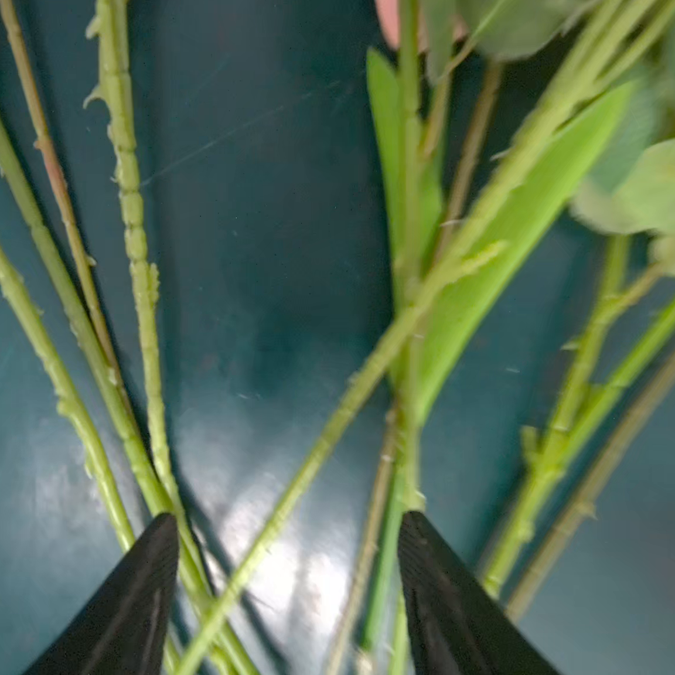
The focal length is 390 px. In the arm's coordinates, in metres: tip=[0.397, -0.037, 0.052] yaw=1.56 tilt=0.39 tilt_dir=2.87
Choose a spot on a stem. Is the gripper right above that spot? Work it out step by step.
Stem: pixel (579, 507)
Spot straight below the gripper: (274, 464)
Error right in the image ≈ 0.114 m
Error up in the image ≈ -0.021 m
Image right, in the arm's axes = (cos(yaw), sin(yaw)) = (cos(1.56), sin(1.56)) = (0.011, 1.000)
Image up, in the arm's axes = (-sin(yaw), cos(yaw)) = (-1.000, 0.011)
Move = error right × image right + error up × image up = 0.114 × (0.011, 1.000) + (-0.021) × (-1.000, 0.011) = (0.022, 0.114) m
Goal = tip + move = (0.397, -0.037) + (0.022, 0.114) = (0.419, 0.077) m
Length of the move = √(0.022² + 0.114²) = 0.116 m
Lined up (within 0.02 m)? 0.116 ≥ 0.02, so no
